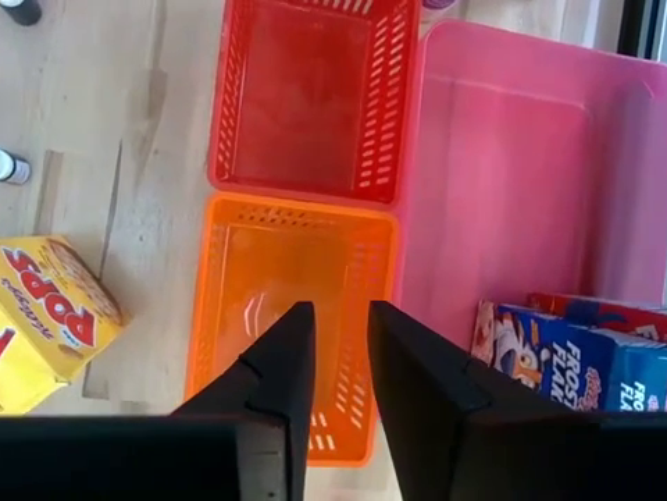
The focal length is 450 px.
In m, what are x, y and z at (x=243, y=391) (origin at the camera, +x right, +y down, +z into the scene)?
(-0.013, 0.020, 0.064)

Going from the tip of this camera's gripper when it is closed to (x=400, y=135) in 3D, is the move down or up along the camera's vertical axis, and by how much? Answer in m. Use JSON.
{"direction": "up", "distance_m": 0.086}

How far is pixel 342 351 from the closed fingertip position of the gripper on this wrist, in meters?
0.216

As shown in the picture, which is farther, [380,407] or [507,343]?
[507,343]

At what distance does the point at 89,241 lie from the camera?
28.4cm

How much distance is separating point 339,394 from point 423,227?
5.28 inches

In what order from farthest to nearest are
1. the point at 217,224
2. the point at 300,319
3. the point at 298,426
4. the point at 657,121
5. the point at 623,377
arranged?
the point at 657,121 > the point at 217,224 > the point at 623,377 > the point at 300,319 > the point at 298,426

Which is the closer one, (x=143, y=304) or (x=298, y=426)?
(x=298, y=426)

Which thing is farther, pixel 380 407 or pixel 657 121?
pixel 657 121

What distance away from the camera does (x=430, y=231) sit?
0.340 metres

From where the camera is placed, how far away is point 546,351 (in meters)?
0.274

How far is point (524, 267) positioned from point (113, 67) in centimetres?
32.7

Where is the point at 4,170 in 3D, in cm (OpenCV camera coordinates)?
(-18.6, -4.5, 24.4)

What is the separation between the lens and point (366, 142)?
1.026ft

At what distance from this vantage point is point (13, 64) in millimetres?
271

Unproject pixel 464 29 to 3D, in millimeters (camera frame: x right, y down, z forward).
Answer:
(78, -131, 273)

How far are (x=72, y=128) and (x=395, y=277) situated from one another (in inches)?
8.83

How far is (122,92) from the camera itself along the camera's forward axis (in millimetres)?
287

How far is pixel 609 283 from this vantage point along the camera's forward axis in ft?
1.147

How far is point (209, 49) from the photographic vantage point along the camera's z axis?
0.982ft

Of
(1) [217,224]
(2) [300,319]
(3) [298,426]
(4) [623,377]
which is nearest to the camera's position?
(3) [298,426]

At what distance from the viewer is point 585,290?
0.364 m

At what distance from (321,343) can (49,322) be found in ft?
0.578

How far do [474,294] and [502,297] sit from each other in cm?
2.3

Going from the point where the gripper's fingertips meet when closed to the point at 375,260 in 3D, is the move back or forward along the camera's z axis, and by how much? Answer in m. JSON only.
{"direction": "forward", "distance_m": 0.175}

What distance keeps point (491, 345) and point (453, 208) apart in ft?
0.337

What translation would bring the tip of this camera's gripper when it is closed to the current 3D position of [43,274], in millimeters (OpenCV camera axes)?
(-151, -6, 110)
